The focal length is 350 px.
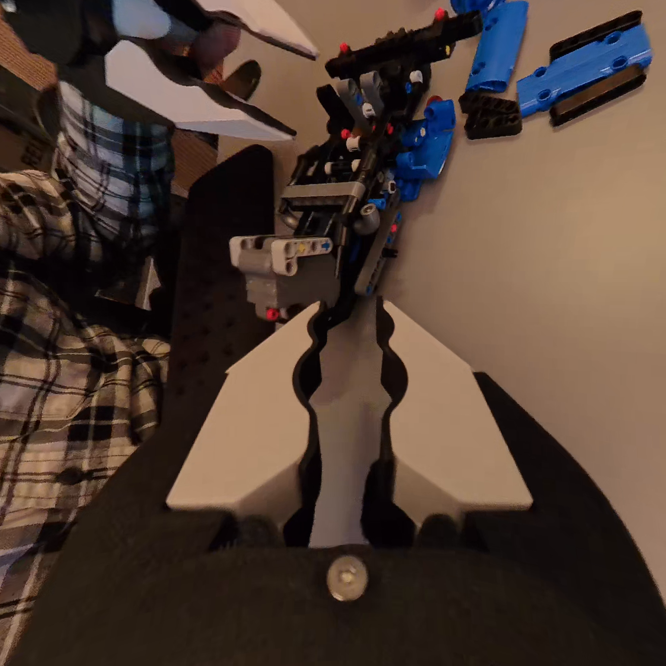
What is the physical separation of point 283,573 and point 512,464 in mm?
47

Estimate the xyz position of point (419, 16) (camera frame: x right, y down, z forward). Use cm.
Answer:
(6.9, -24.3, 26.7)

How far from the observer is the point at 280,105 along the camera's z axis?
13.68 inches

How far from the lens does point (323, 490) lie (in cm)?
20.0

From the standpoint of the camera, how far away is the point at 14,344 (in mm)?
259

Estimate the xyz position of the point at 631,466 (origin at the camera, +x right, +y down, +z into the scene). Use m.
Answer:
(0.115, 0.051, 0.126)

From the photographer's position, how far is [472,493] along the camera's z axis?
0.205ft

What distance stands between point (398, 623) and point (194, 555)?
3.3cm

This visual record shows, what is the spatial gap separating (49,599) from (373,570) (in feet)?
0.154

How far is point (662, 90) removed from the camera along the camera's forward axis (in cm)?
15.5

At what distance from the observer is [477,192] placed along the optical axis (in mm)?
197

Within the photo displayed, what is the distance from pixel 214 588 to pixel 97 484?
0.782ft

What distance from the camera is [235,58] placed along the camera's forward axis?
43.8 centimetres

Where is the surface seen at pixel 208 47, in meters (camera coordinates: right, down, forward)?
(-0.076, -0.179, 0.226)

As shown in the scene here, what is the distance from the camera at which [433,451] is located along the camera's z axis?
0.233ft

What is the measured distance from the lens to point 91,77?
195 mm

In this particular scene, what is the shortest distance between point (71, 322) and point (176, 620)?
35.3 centimetres

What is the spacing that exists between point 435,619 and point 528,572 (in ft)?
0.051
